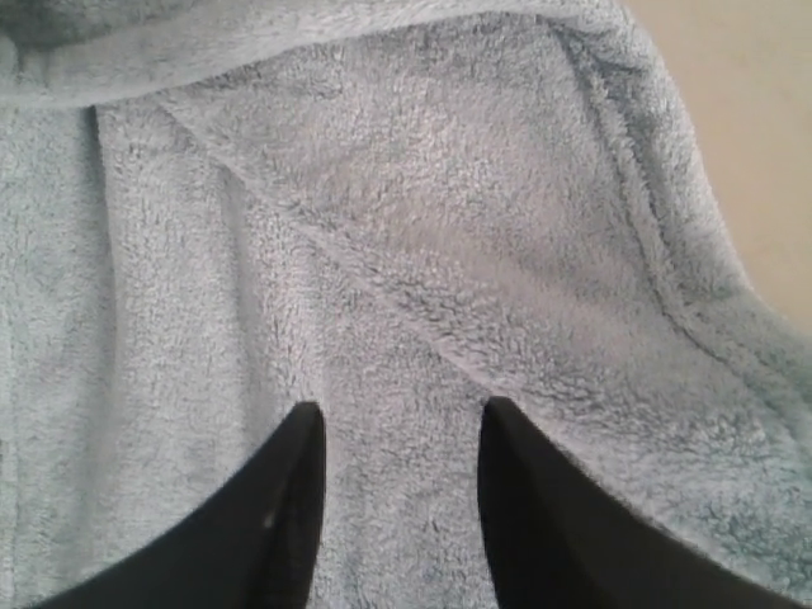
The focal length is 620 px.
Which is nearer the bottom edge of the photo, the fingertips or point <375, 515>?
Point <375, 515> is closer to the bottom edge than the fingertips.
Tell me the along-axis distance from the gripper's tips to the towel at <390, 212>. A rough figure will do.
In the pointing direction, the distance still to close between the jaws and the towel at <390, 212> is 0.09 m.
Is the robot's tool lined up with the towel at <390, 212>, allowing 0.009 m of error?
no
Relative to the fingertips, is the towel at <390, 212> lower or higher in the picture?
In the picture, the towel at <390, 212> appears higher than the fingertips.
